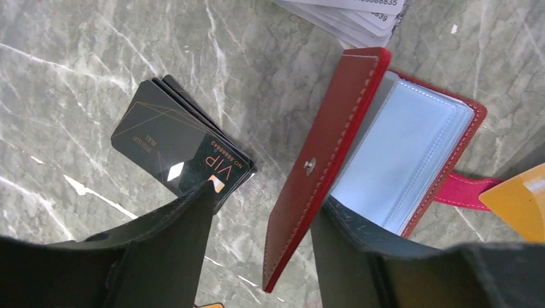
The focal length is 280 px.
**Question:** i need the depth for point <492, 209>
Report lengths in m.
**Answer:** 0.165 m

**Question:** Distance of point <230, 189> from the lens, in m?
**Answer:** 0.186 m

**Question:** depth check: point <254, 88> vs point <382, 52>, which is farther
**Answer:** point <254, 88>

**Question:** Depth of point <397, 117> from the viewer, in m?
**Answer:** 0.161 m

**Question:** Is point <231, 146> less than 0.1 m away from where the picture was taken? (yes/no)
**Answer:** no

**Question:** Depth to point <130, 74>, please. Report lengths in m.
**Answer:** 0.180 m

